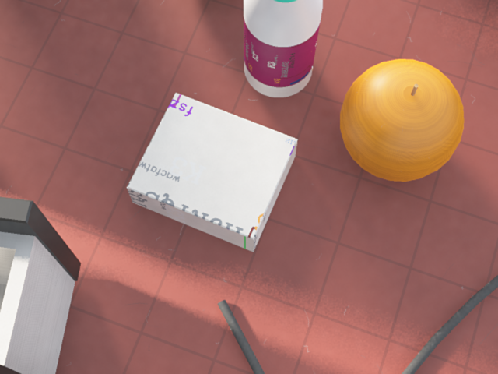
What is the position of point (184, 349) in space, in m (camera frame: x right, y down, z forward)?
(-0.040, 0.102, 0.470)

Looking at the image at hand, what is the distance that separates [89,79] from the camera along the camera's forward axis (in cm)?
53.9

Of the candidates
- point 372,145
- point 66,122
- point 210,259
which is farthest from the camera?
point 66,122

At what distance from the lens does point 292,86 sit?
52.3cm

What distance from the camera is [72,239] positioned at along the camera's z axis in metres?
0.496

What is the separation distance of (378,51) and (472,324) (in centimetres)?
20.6

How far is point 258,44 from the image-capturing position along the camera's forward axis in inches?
18.80

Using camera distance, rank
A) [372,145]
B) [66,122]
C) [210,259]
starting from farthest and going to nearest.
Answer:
1. [66,122]
2. [210,259]
3. [372,145]

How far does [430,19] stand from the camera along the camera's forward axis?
55.8 centimetres

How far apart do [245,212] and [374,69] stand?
12.2cm

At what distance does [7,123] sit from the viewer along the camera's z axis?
20.71 inches

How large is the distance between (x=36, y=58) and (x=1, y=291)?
0.576ft

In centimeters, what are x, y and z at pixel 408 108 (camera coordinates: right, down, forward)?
(9.6, -4.7, 45.1)

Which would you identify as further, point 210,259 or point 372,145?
point 210,259

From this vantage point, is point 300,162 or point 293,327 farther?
point 300,162

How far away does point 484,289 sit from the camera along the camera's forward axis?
1.572 feet

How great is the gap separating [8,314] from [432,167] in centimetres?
26.5

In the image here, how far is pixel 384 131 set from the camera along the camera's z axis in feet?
1.489

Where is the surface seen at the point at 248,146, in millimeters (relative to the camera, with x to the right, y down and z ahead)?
(0, -26, 488)

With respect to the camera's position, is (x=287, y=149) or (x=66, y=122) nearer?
(x=287, y=149)

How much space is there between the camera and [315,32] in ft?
1.562

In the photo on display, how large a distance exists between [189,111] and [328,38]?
12.7 centimetres

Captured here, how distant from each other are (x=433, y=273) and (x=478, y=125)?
0.377 feet
